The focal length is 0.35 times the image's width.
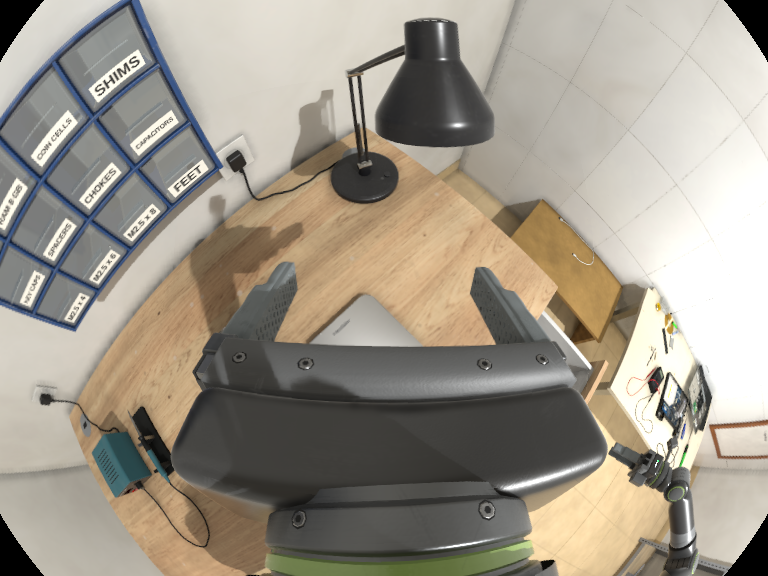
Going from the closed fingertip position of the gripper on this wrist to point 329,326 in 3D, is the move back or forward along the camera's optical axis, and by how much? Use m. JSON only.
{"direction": "forward", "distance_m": 0.334}

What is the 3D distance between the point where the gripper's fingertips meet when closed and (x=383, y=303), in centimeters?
37.3

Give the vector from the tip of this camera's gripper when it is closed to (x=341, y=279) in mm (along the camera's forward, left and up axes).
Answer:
(383, 88, 11)

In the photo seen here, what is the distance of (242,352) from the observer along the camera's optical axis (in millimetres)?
71

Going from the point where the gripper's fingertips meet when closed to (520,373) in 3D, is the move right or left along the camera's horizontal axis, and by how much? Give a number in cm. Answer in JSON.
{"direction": "right", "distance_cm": 3.8}

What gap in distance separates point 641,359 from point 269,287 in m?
1.42

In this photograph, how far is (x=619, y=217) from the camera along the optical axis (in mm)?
904

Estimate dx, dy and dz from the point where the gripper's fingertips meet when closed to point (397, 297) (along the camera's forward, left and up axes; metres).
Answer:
(0.376, -0.026, -0.025)

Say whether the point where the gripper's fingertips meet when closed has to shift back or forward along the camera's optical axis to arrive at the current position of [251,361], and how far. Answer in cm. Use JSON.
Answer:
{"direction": "back", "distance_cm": 9.6}

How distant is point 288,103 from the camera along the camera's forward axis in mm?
474

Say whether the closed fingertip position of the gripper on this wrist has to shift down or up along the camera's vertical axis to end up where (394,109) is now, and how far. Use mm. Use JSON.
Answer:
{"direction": "up", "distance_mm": 164}

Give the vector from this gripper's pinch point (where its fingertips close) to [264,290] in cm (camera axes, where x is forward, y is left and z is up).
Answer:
(-3.9, 6.0, -0.7)

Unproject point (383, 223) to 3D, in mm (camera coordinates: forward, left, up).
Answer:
(593, 1, 145)

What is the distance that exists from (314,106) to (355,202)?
27.0 centimetres

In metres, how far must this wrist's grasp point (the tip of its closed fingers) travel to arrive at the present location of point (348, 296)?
0.38

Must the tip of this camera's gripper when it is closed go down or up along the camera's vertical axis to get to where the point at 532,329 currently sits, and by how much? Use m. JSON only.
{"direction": "down", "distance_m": 0.024}

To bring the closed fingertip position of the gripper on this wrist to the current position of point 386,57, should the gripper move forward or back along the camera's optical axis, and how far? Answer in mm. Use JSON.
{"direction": "forward", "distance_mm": 88}

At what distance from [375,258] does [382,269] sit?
0.03 meters

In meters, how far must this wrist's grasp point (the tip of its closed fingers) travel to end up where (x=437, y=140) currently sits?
0.15

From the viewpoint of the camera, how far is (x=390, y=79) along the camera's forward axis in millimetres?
617
